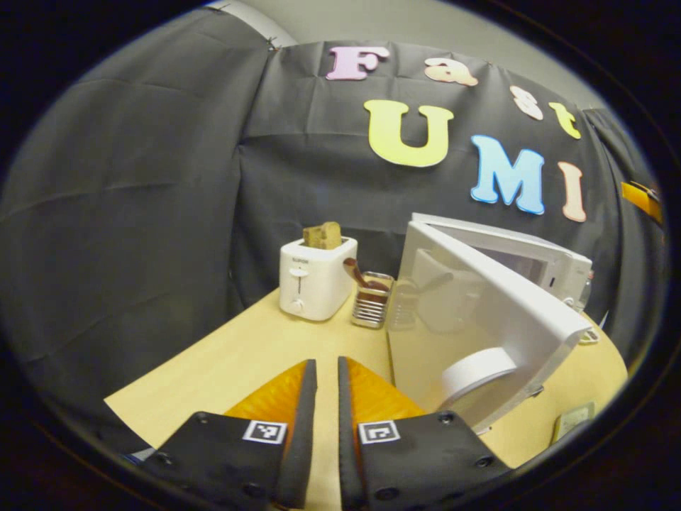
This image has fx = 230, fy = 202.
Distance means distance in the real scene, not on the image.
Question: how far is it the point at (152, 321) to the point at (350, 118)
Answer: 109.5 cm

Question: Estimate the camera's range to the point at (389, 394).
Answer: 8.7 cm

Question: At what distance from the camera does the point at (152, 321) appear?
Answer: 51.1 cm

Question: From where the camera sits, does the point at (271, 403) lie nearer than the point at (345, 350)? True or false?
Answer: True

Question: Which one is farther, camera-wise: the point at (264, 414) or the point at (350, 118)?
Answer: The point at (350, 118)

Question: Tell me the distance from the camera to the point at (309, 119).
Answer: 75.9 cm

